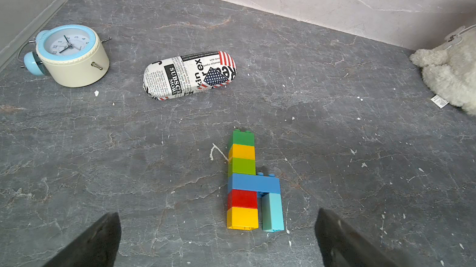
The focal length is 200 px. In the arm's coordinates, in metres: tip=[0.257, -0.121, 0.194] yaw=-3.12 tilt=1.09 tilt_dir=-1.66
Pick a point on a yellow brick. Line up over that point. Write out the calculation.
Yellow brick: at (242, 217)
Spot straight below the gripper: (188, 248)
Gap right in the image ≈ 0.059 m
Gap up in the image ≈ 0.027 m
Image right, in the arm's axes = (cos(yaw), sin(yaw)) = (cos(-3.12), sin(-3.12)) = (-1.000, -0.022)
Image up, in the arm's axes = (-sin(yaw), cos(yaw)) = (0.022, -1.000)
Move = gap right × image right + gap up × image up = 0.059 × (-1.000, -0.022) + 0.027 × (0.022, -1.000) = (-0.058, -0.028) m
New position = tip + move = (0.257, -0.121) + (-0.058, -0.028) = (0.199, -0.149) m
Length of the move = √((-0.058)² + (-0.028)²) = 0.064 m
Lined up before moving (within 0.02 m)? 0.064 ≥ 0.02, so no
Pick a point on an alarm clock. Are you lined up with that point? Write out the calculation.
Alarm clock: at (69, 55)
Spot straight below the gripper: (188, 248)
Gap right in the image ≈ -0.185 m
Gap up in the image ≈ 0.211 m
Image right, in the arm's axes = (cos(yaw), sin(yaw)) = (cos(-3.12), sin(-3.12)) = (-1.000, -0.022)
Image up, in the arm's axes = (-sin(yaw), cos(yaw)) = (0.022, -1.000)
Move = gap right × image right + gap up × image up = -0.185 × (-1.000, -0.022) + 0.211 × (0.022, -1.000) = (0.190, -0.207) m
New position = tip + move = (0.257, -0.121) + (0.190, -0.207) = (0.447, -0.328) m
Length of the move = √(0.190² + (-0.207)²) = 0.281 m
Lined up (within 0.02 m)? 0.281 ≥ 0.02, so no
